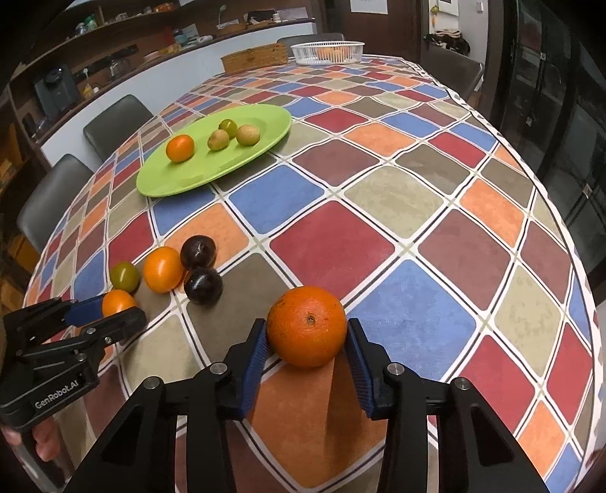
Please verify whether the lens is less than 91 mm from point 434,350.
(a) No
(b) Yes
Answer:
(a)
Quick one: depth of point 462,326?
(a) 60 mm
(b) 118 mm
Answer:
(b)
What depth would a depth sensor at the camera report for point 156,317?
(a) 658 mm
(b) 69 mm
(c) 146 mm
(d) 310 mm
Answer:
(c)
Is point 318,349 nearer the camera than point 320,60 is?
(a) Yes
(b) No
Answer:
(a)
